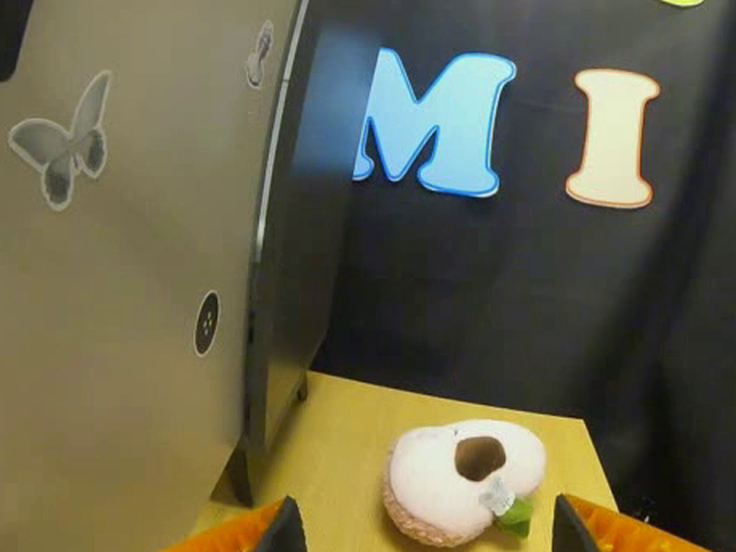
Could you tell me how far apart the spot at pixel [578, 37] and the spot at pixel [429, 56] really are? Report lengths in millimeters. 289
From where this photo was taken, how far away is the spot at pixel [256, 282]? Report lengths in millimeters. 384
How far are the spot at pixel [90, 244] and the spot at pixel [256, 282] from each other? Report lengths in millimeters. 231
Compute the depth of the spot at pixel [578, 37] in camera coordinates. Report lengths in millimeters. 810
